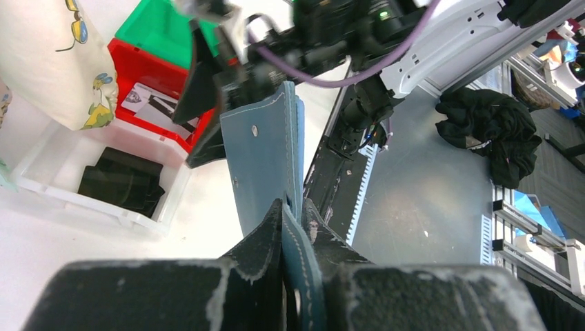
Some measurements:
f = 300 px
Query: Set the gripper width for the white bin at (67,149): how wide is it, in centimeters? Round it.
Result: Just about 12 cm.
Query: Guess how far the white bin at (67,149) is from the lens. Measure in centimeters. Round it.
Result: Roughly 42 cm.
